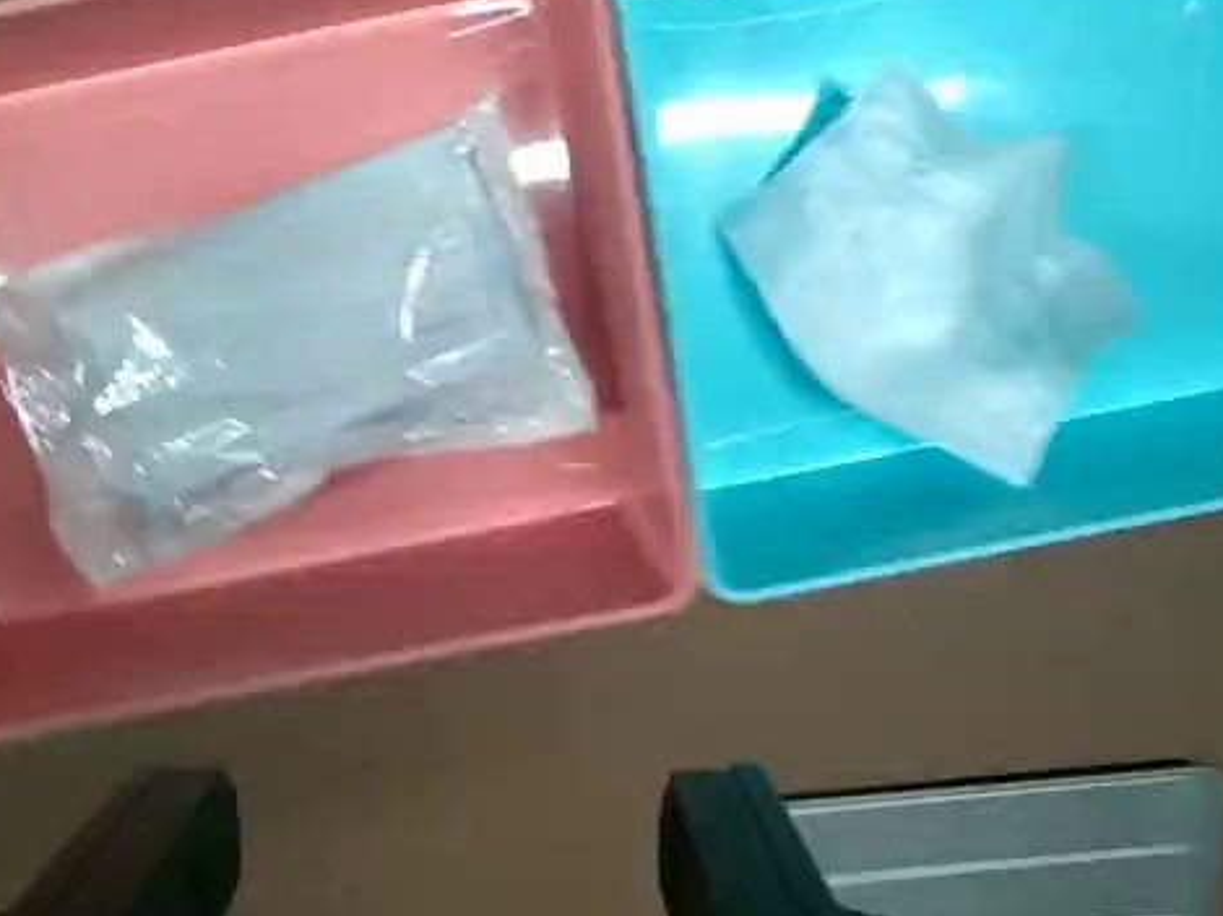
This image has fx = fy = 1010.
Query: What distance separates the blue plastic box @ (925, 503) from the camera? Roughly is fine.
Result: 40cm
Query: Does a 10cm opening suffice to grasp the crumpled white used mask @ (925, 295) across its width? Return a boolean.
Result: False
Query: the depth at the pink plastic box @ (199, 659)? Roughly is fine.
Result: 38cm
Query: For this image, determine the depth of the crumpled white used mask @ (925, 295). Roughly is fine.
Result: 40cm
